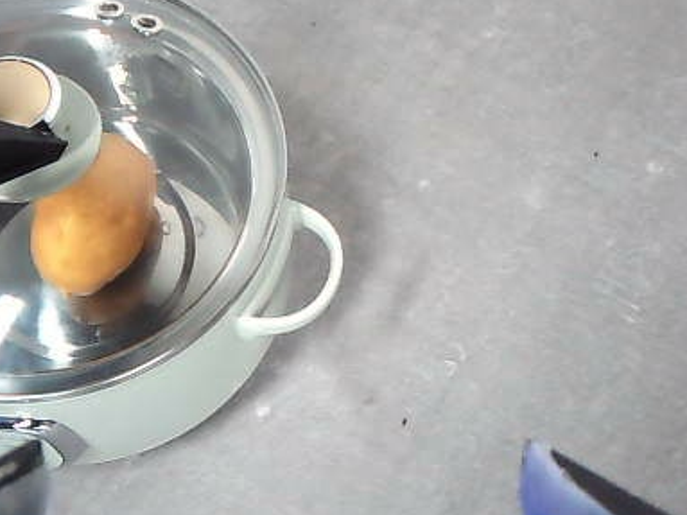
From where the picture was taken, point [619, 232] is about 55.7 centimeters away.
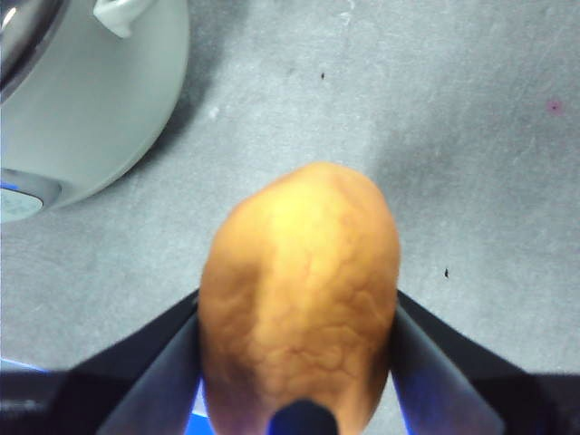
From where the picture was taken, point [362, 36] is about 30.3 centimeters away.
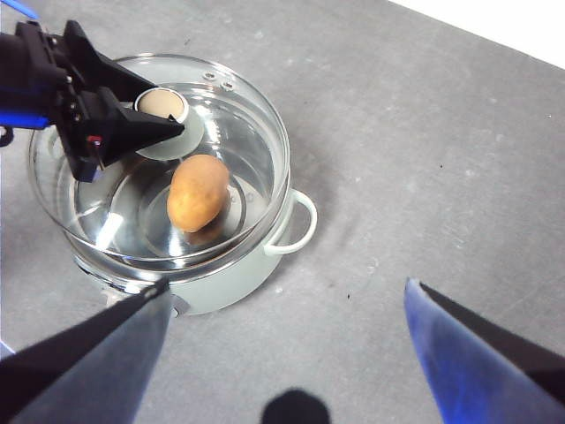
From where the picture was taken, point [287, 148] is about 41.2 centimeters away.
